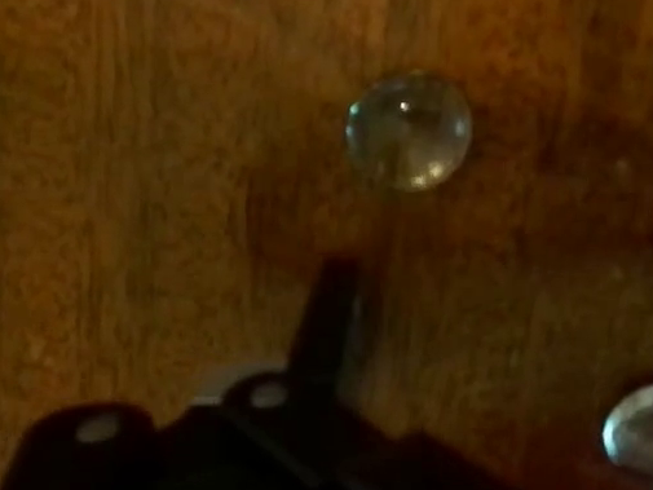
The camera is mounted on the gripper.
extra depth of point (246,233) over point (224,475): 4cm.
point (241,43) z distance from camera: 15cm.
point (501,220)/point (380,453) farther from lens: Point (501,220).
